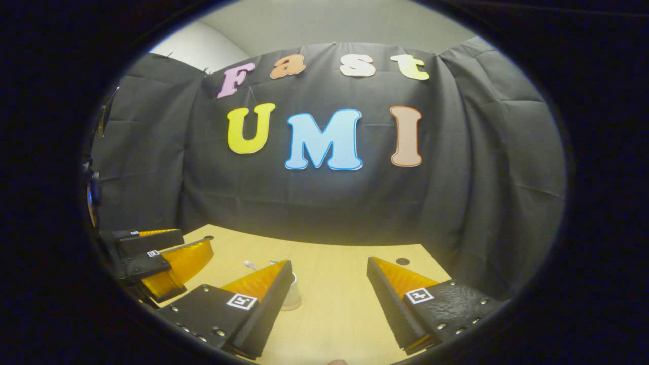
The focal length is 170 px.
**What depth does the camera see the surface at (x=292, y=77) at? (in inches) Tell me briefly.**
The surface at (x=292, y=77) sits about 28.6 inches away.

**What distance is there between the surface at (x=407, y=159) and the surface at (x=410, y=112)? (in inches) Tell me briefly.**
It comes to 10.3 inches.

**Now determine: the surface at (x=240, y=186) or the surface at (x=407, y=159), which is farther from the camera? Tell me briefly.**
Probably the surface at (x=240, y=186).

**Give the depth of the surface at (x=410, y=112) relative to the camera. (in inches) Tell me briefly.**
The depth is 23.8 inches.

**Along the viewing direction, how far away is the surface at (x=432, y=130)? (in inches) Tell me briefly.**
The depth is 23.3 inches.

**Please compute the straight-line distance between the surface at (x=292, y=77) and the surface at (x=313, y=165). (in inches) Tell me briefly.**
approx 24.6 inches

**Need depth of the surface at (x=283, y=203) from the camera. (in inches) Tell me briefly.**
Close to 29.5 inches.

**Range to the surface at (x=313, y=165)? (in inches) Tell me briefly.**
The surface at (x=313, y=165) sits about 28.1 inches away.

